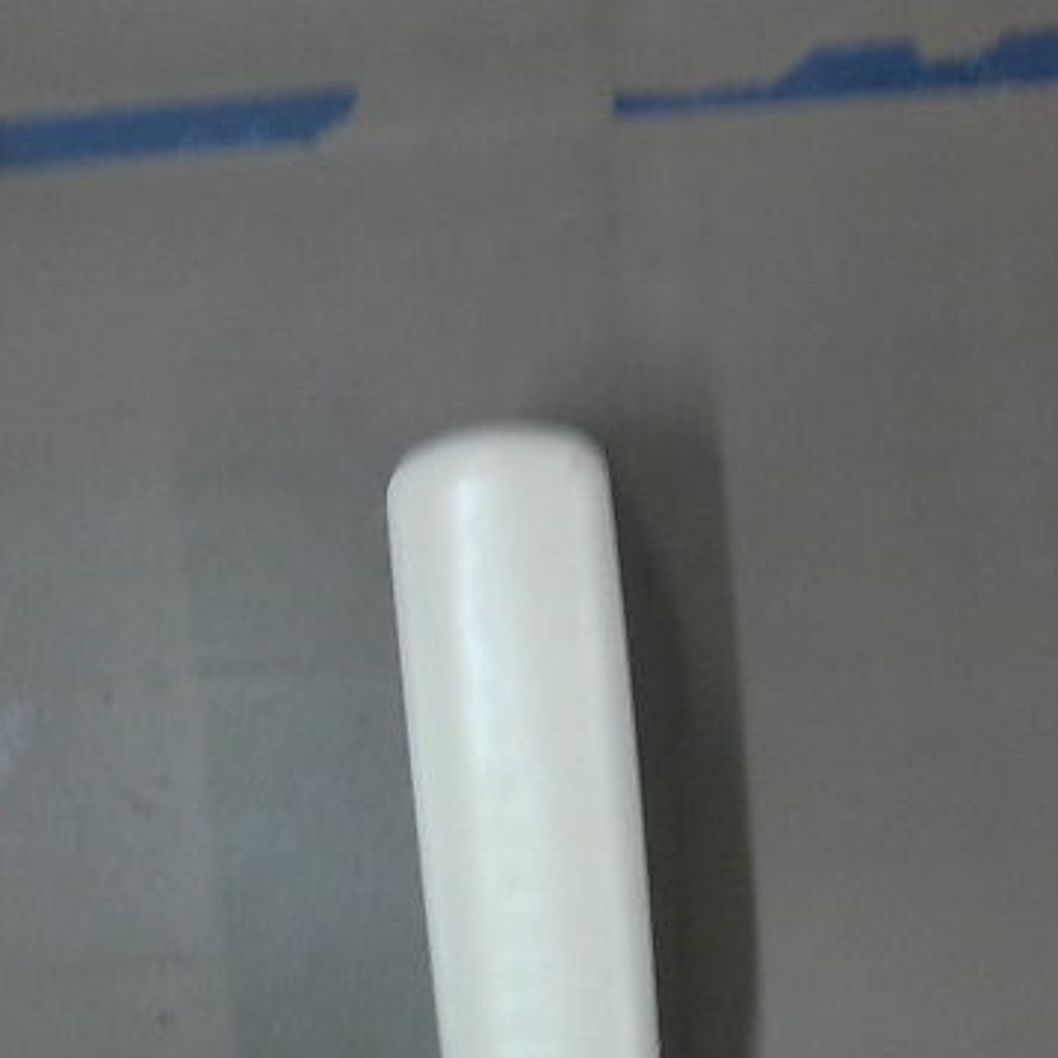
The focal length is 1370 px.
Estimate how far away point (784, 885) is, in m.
0.286
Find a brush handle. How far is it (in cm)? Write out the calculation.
Location: (506, 589)
Edges: (428, 922), (646, 902)
Size in the image = √((646 − 428)² + (922 − 902)²) = 219 px
Actual size ≈ 3.9 cm
Depth = focal length × actual size ÷ size in the image = 1370 × 3.9 ÷ 219 = 24.4 cm
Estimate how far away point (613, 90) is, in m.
0.276
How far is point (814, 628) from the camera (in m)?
0.282
